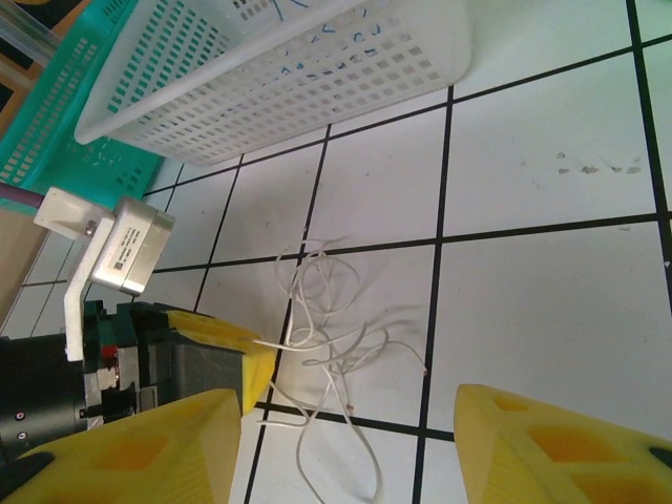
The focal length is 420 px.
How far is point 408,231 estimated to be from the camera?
0.804 ft

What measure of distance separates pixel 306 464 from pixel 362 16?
233 mm

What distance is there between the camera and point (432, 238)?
23.4 centimetres

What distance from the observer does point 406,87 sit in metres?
0.27

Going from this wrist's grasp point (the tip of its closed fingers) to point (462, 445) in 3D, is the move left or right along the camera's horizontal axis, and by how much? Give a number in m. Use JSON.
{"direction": "right", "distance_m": 0.025}

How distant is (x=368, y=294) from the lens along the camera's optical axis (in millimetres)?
243

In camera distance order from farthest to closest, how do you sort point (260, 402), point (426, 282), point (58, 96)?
point (58, 96) → point (260, 402) → point (426, 282)

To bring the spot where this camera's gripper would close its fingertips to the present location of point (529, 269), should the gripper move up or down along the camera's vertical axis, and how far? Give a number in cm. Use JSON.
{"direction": "up", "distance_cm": 2.8}

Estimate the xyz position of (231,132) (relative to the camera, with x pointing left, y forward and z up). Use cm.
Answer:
(8.3, 33.1, 9.9)

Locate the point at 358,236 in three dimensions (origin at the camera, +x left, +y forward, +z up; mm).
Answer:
(-15, 266, 13)

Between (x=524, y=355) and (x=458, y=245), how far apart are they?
0.07 meters

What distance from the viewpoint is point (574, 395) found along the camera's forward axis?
0.17m

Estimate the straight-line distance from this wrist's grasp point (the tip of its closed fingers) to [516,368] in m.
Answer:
0.12

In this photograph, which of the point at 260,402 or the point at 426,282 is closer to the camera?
the point at 426,282

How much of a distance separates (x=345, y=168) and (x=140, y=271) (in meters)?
0.16

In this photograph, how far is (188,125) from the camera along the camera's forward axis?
32.0 cm

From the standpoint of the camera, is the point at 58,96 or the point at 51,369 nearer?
the point at 51,369

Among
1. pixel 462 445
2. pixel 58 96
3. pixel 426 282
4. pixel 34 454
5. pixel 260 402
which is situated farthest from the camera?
pixel 58 96

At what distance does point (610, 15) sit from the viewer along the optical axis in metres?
0.23

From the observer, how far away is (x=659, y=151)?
18.6 centimetres

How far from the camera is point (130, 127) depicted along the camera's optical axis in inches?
12.78

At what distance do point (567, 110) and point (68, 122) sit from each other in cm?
39.3

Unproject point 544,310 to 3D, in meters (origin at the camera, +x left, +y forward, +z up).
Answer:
(-0.094, 0.186, -0.024)

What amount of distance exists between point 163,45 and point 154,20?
1.03 inches

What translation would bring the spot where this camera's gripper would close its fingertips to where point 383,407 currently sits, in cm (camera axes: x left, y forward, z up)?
(-2.2, 11.6, -4.2)

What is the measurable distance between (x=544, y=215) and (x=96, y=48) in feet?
2.23
